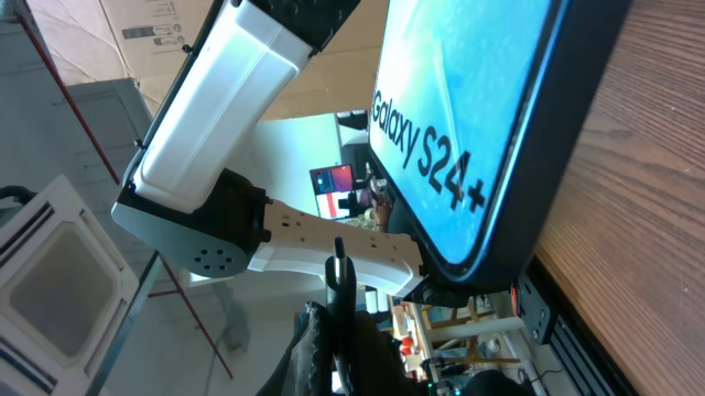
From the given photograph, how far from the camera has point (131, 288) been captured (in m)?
2.446

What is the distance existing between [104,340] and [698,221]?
259.5cm

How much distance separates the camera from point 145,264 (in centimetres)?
329.6

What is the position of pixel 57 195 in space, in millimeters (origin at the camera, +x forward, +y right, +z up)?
(1927, -1589, 5)

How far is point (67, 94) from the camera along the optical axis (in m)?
2.799

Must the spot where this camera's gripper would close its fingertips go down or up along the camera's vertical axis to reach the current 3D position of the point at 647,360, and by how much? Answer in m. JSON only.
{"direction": "down", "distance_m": 0.098}

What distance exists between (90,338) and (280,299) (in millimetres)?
2383

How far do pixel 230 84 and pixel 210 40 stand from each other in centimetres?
2.8

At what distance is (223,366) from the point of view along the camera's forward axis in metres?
4.048

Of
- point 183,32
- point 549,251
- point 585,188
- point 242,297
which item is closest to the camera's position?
point 585,188

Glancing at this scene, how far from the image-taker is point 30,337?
5.204ft

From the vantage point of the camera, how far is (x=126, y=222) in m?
0.293

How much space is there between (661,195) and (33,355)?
2.218 m

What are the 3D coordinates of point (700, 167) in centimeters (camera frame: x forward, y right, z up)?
(22.3, 22.1, 1.8)

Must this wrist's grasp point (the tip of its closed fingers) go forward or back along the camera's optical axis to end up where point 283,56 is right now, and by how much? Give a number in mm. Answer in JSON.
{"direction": "forward", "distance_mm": 126}

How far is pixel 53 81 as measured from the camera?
2.864 metres

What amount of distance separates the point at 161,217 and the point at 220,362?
14.385 feet

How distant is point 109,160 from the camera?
10.344ft

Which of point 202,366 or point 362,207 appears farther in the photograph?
point 202,366

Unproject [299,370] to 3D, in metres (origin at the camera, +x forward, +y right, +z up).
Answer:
(0.063, -0.009, -0.031)

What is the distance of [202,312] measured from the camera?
12.842 ft

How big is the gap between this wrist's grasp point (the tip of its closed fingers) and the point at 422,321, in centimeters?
157.8

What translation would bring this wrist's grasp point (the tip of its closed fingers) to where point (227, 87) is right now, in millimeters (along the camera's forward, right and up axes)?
(142, -81, 107)

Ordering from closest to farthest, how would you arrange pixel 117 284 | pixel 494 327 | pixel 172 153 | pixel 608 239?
pixel 172 153 → pixel 608 239 → pixel 494 327 → pixel 117 284

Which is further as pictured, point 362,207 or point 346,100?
point 362,207

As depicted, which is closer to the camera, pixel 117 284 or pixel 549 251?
pixel 549 251

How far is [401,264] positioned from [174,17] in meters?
0.712
